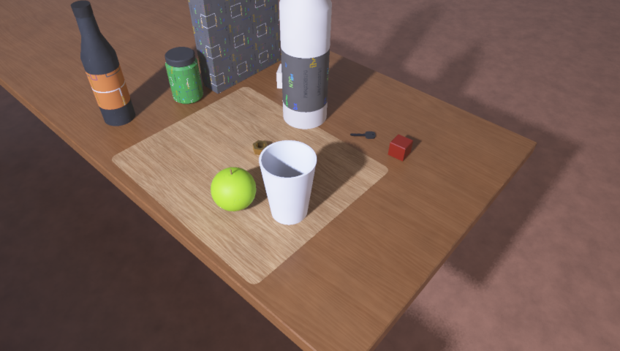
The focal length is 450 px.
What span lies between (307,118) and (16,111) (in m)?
1.701

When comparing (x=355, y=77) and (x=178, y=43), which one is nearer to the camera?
(x=355, y=77)

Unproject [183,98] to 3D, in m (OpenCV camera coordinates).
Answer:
(-0.259, -0.158, 0.921)

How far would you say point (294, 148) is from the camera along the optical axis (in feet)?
2.251

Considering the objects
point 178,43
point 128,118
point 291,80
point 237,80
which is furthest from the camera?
point 178,43

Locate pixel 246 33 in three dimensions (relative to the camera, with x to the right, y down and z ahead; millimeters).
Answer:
(-132, -298, 944)

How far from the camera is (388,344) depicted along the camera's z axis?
1240 mm

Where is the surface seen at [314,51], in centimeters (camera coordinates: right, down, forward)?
(0.7, -21.2, 77.0)

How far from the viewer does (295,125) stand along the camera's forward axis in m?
0.883

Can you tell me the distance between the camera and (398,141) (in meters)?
0.813

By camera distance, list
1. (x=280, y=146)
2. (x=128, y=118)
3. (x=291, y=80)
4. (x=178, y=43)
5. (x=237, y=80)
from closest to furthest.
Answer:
(x=280, y=146) < (x=291, y=80) < (x=128, y=118) < (x=237, y=80) < (x=178, y=43)

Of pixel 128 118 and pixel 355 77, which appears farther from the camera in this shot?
pixel 355 77

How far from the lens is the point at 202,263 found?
55.92 inches

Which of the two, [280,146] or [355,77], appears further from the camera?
[355,77]

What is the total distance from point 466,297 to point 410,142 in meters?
0.739

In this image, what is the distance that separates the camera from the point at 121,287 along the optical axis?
1.355 meters

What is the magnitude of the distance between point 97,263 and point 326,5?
1120 mm

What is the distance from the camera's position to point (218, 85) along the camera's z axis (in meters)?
0.954

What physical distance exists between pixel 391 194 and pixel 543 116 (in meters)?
1.552

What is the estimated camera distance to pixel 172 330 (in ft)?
4.138

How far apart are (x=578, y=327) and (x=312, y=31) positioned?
1148mm

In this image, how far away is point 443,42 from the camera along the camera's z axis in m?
2.470

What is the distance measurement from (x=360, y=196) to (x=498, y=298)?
0.828 m
